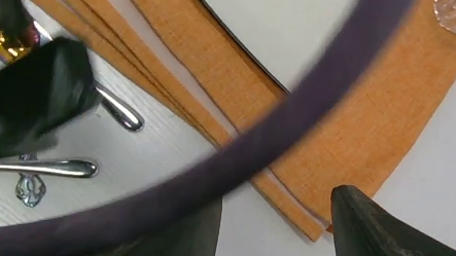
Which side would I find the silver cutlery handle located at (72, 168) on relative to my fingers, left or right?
left
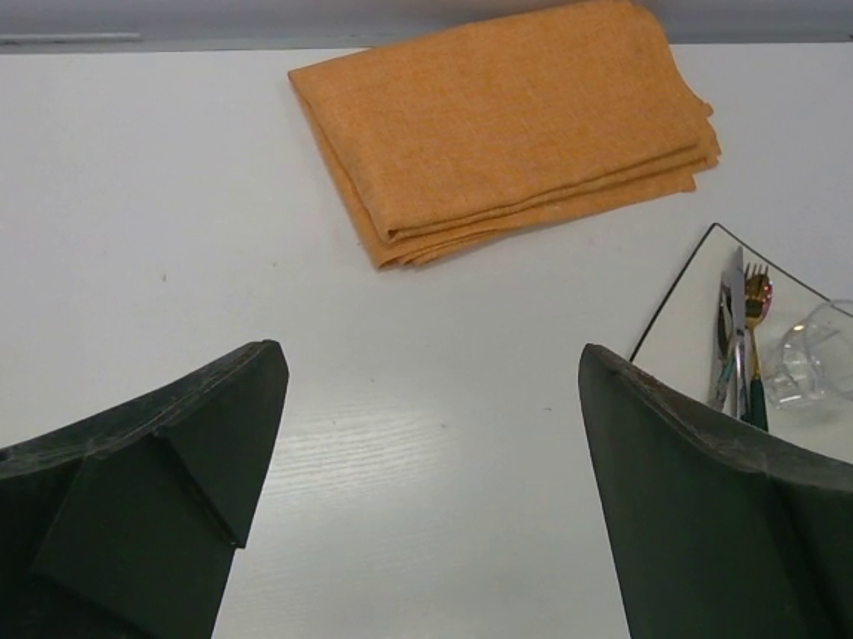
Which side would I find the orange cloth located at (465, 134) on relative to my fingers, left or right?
right
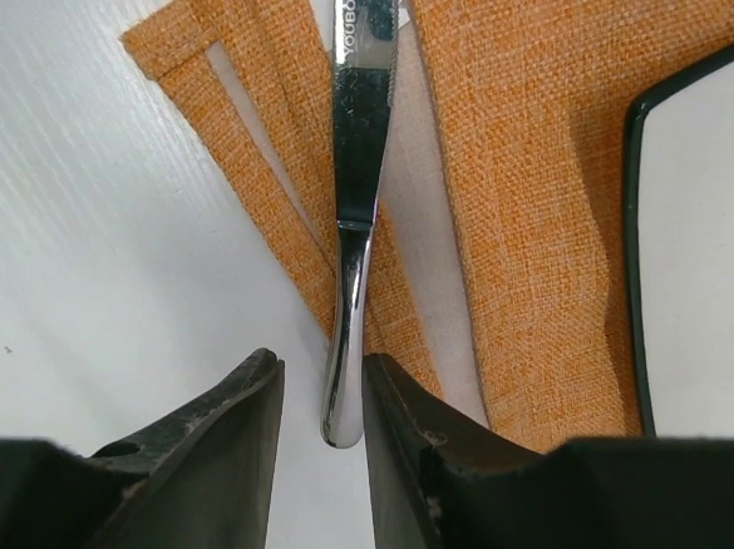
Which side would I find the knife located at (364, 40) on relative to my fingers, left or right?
right
